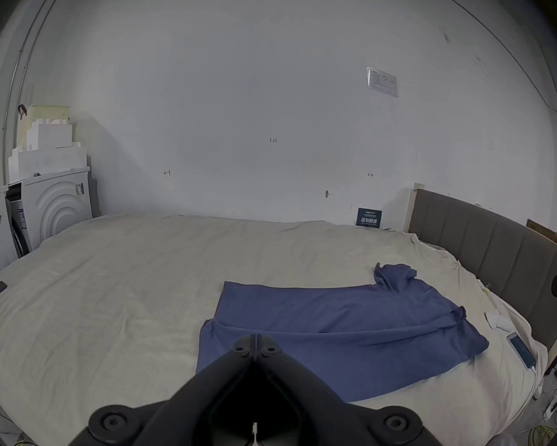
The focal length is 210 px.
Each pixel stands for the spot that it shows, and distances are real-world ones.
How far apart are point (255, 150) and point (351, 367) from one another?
3.587ft

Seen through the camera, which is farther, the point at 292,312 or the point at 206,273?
the point at 206,273

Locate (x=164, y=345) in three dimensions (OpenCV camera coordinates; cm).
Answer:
(-19.9, 21.5, 28.4)

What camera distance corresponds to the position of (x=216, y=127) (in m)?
1.074

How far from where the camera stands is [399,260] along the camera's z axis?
0.737 meters

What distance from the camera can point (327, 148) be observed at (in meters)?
1.139

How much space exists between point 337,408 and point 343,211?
1.258 metres

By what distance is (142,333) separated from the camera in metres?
0.295

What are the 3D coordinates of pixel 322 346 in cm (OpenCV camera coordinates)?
(8.9, 22.7, 33.8)

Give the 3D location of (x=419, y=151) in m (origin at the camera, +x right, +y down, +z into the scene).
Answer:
(0.946, -0.495, 1.152)

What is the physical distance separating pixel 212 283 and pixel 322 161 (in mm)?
937

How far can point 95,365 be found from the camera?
0.630ft

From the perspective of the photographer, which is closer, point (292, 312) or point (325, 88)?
point (292, 312)

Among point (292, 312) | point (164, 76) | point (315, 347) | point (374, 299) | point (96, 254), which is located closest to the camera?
point (315, 347)

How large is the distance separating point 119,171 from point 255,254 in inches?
45.09

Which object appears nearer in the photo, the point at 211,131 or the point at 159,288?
the point at 159,288

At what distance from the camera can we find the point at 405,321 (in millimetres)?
410

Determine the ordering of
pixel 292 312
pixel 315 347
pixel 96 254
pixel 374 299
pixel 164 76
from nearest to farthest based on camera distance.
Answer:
pixel 315 347 → pixel 292 312 → pixel 374 299 → pixel 96 254 → pixel 164 76

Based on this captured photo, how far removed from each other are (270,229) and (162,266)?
548mm

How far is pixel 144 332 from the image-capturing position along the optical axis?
300 mm

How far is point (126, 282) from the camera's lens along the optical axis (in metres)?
0.433

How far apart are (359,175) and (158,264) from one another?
3.748 ft

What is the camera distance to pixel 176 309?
1.246 ft
